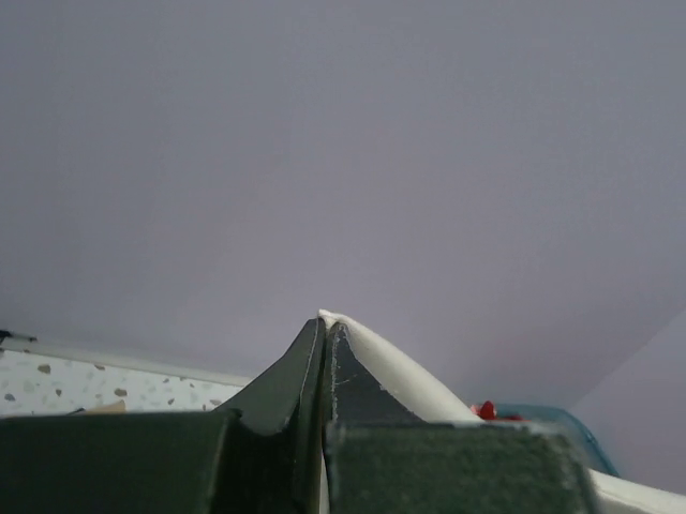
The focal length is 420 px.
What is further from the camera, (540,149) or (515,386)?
(515,386)

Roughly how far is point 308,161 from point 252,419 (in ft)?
1.672

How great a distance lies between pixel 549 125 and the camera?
1.857 feet

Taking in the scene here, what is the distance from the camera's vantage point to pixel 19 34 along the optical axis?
429 millimetres

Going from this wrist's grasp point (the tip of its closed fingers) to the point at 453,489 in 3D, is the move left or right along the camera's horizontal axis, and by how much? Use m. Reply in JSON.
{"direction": "right", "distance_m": 0.016}

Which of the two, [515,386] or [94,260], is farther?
[515,386]

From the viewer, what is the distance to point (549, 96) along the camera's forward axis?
54.2cm

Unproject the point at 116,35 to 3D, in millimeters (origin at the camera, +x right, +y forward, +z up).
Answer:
(-248, 438, 239)

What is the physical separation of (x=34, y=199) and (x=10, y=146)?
72mm

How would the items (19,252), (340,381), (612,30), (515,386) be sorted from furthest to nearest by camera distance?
1. (515,386)
2. (19,252)
3. (612,30)
4. (340,381)

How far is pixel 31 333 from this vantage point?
669 millimetres

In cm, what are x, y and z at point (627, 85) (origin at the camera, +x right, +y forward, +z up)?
(36.7, 54.6, 23.2)

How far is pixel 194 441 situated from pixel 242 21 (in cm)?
50.5

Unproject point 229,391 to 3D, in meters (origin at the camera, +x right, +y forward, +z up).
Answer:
(-0.214, 0.742, -0.234)

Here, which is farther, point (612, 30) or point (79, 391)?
point (79, 391)

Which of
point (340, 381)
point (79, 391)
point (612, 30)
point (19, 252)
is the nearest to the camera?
point (340, 381)

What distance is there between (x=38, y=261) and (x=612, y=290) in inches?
37.89

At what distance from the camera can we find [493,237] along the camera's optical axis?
666 millimetres

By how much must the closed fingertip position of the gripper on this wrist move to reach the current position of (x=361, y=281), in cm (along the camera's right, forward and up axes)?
(2.7, 54.0, -1.0)

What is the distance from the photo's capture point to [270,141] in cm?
52.9

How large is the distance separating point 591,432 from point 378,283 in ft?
2.212

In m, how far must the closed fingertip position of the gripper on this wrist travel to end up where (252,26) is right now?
0.421

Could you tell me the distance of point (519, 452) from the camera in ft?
0.104

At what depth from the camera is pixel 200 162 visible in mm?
534

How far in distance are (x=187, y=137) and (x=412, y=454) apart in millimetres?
550

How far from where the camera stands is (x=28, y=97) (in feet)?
1.525

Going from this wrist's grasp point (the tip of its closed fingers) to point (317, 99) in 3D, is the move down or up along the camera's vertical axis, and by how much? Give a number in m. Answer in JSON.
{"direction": "up", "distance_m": 0.220}
